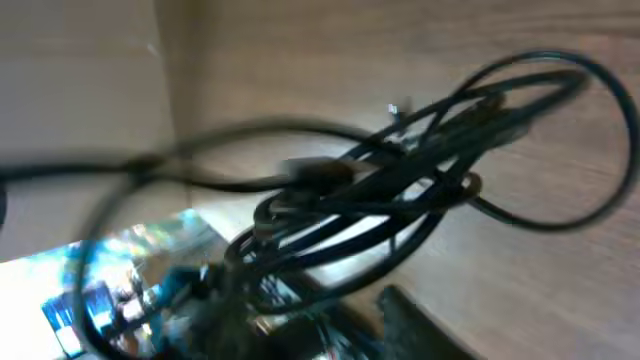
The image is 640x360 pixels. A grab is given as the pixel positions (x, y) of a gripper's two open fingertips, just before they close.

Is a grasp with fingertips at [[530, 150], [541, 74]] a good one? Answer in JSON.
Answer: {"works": false, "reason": "slips"}

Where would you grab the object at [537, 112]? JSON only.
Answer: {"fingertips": [[519, 90], [558, 131]]}

